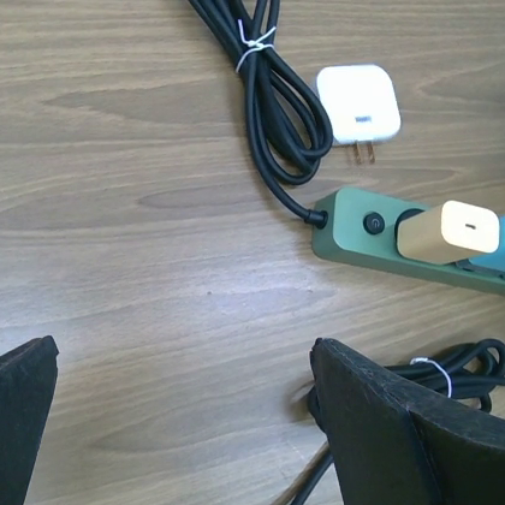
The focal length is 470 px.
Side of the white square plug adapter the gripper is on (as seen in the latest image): left
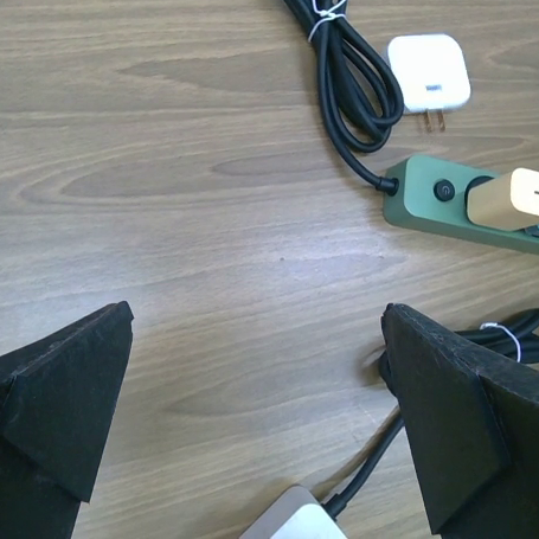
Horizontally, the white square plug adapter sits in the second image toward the right.
